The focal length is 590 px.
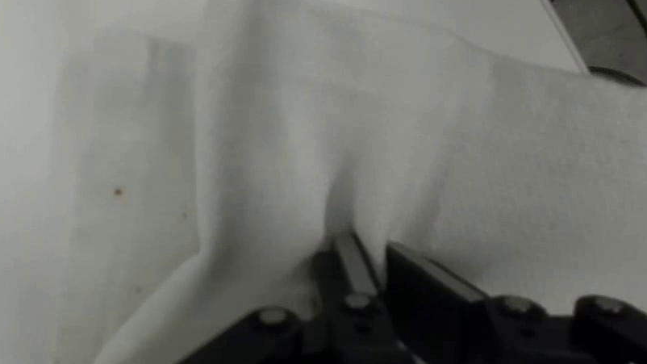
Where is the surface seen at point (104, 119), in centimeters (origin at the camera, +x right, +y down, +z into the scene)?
(-6.5, -1.9, 17.2)

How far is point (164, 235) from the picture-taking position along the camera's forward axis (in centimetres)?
17.6

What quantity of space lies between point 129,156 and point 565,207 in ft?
0.412

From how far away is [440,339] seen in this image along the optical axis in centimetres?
13.3

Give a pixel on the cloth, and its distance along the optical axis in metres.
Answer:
[520,146], 0.170 metres

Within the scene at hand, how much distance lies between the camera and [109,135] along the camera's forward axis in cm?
17.3

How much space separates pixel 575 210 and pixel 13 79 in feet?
0.545

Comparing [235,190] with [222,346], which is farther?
[235,190]

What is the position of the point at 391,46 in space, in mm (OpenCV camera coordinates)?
(18, -37, 166)

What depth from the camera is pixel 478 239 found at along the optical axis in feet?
0.561

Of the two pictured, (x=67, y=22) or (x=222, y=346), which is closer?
(x=222, y=346)

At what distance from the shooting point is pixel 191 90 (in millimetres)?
170

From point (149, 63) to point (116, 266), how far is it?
0.063 m

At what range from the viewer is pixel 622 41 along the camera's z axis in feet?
3.309

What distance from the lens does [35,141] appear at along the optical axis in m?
0.172

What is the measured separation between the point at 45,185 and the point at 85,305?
0.040m

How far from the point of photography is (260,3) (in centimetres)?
16.0
